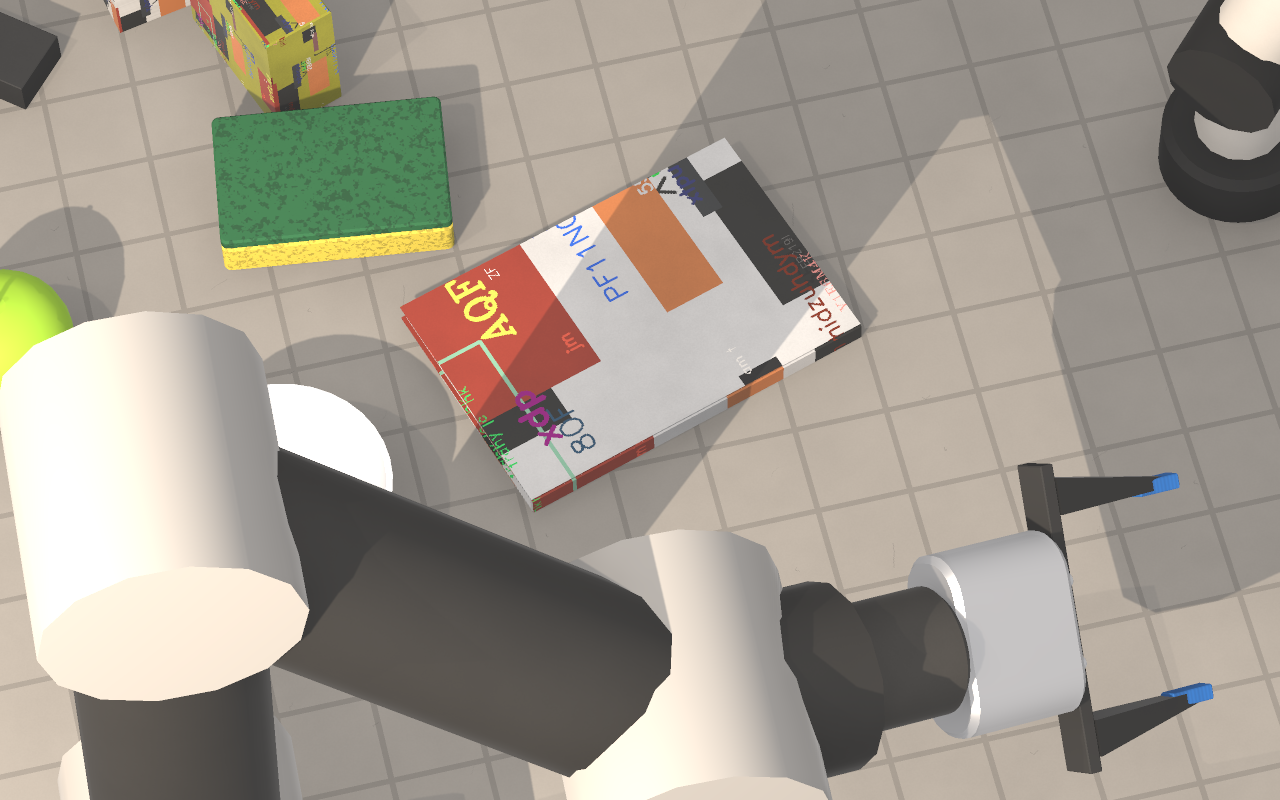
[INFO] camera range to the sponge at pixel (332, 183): 252 cm
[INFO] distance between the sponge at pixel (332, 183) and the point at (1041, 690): 52 cm
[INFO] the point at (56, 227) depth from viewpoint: 254 cm
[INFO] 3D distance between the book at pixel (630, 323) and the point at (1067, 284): 21 cm
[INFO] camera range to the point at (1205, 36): 244 cm
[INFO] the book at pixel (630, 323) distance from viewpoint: 250 cm
